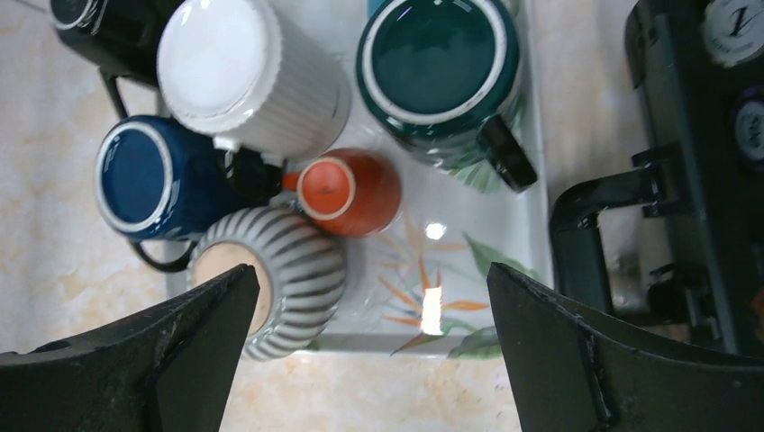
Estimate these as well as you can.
Operator: If the small orange cup at 346,186 were moved halfway toward the blue mug at 166,191, would it then be right of the blue mug at 166,191 in the camera's view?
Robot: yes
Operator: Someone behind the camera is looking at the blue mug at 166,191. Which way should they turn their head to see the small orange cup at 346,186, right or left?
Robot: right
Operator: A scan reads the image's pixels row by row starting from the top. Which does it reach first, the blue mug at 166,191 or the dark green mug at 439,47?
Robot: the dark green mug
